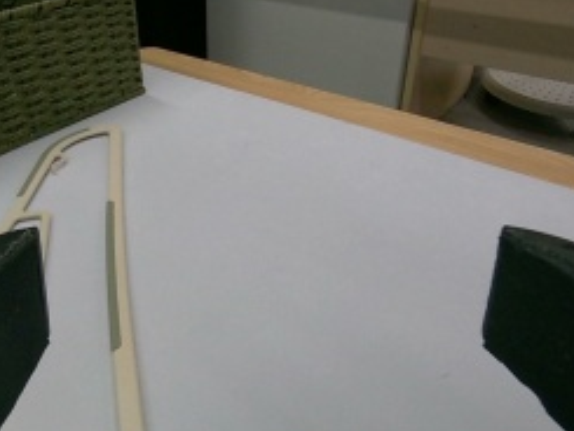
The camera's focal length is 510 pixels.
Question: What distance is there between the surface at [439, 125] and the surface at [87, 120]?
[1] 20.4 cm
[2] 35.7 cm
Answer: [2]

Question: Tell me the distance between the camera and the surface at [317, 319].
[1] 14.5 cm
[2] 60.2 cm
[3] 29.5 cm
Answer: [3]

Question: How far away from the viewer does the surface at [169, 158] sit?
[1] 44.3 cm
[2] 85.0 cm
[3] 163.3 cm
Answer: [1]

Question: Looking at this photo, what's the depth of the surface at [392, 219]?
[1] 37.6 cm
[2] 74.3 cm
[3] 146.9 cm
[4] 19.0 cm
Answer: [1]

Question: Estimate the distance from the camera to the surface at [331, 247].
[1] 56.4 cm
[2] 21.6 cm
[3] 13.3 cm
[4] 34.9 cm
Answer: [4]

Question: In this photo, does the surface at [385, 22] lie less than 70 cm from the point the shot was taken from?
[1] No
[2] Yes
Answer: [1]

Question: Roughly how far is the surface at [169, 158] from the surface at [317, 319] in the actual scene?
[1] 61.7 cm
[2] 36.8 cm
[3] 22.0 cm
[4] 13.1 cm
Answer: [3]

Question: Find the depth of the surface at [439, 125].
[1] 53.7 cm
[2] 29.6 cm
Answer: [1]

